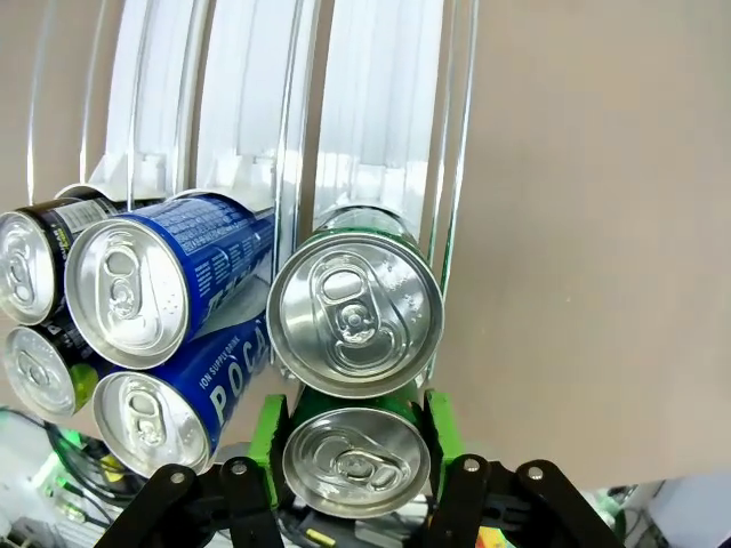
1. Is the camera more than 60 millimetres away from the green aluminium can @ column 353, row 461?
yes
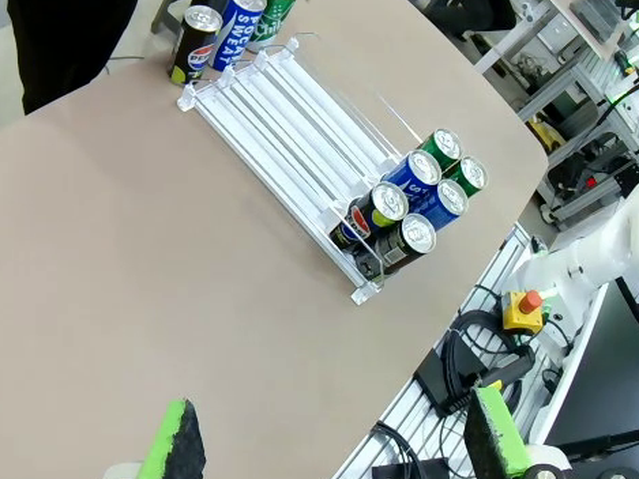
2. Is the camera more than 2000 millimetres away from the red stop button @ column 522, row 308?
no
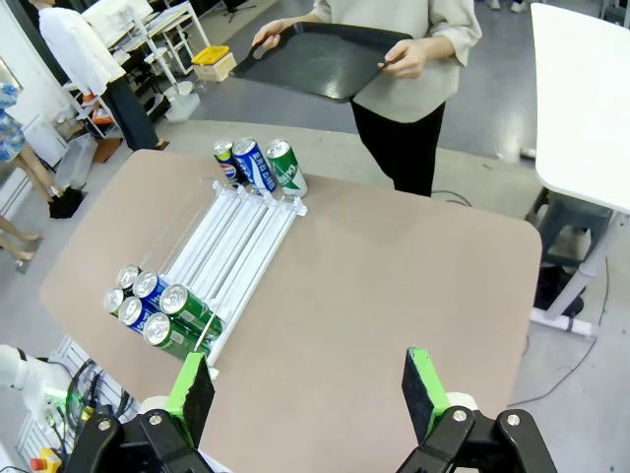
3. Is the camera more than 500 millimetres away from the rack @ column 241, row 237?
yes
